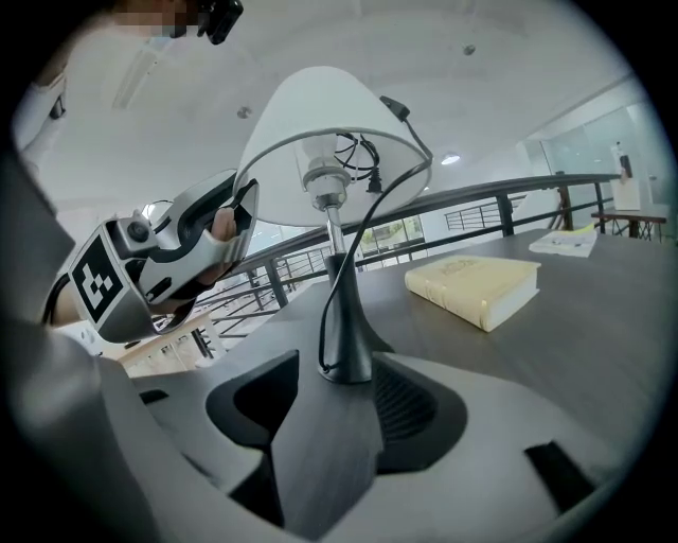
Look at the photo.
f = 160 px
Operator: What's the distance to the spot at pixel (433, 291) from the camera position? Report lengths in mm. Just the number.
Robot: 268
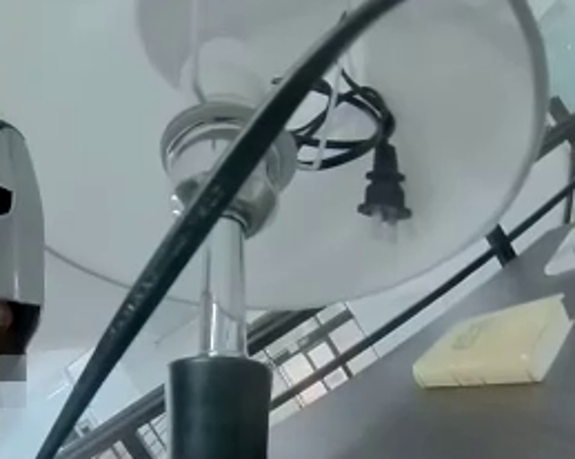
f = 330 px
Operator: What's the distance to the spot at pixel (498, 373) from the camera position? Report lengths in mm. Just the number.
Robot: 424
